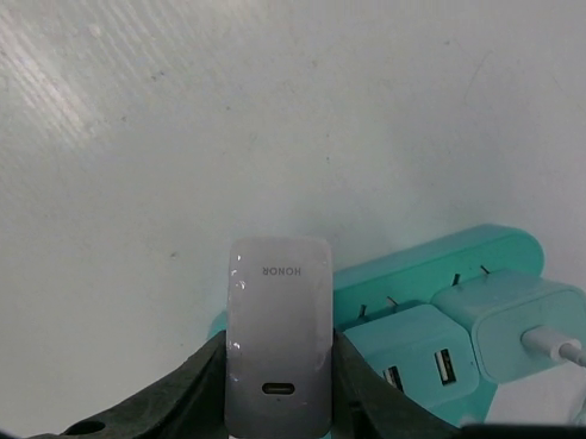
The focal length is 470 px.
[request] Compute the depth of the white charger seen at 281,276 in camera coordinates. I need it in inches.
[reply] 5.1 in
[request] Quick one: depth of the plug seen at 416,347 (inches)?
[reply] 6.1 in
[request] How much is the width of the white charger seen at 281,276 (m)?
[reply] 0.028 m
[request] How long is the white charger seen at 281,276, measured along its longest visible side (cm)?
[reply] 5.4 cm
